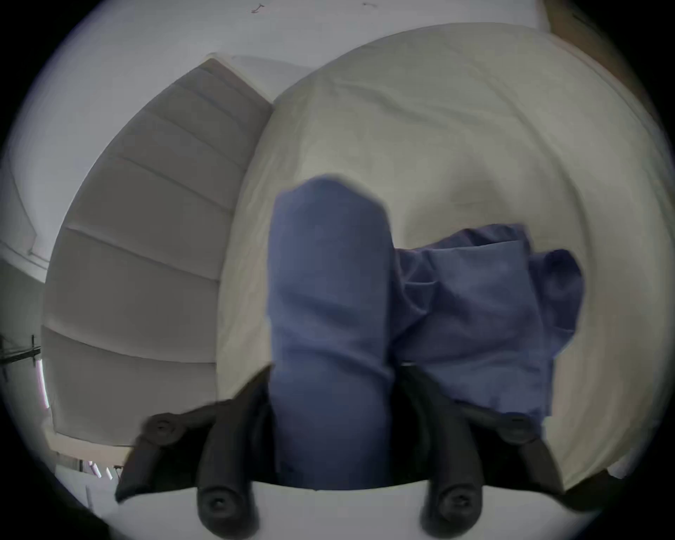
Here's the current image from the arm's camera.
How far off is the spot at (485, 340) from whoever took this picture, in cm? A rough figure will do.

Around 12 cm.

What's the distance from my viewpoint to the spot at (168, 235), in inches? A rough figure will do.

Around 11 in.

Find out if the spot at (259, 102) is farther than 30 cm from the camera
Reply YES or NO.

YES.

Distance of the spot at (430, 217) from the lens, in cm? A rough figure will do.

Around 16 cm.

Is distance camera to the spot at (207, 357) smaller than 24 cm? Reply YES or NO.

NO.

